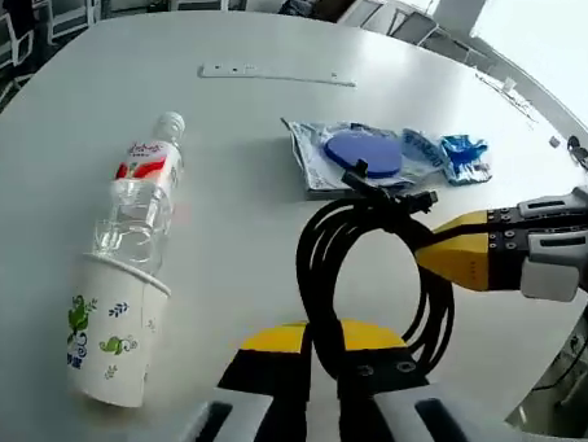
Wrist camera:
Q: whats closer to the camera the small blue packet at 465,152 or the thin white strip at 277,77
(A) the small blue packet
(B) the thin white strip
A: A
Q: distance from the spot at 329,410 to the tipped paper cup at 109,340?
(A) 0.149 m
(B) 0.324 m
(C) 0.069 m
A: A
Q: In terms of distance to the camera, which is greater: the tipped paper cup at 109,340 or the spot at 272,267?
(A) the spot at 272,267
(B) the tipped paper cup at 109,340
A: A
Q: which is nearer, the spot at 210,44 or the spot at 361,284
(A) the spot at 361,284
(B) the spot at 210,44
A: A
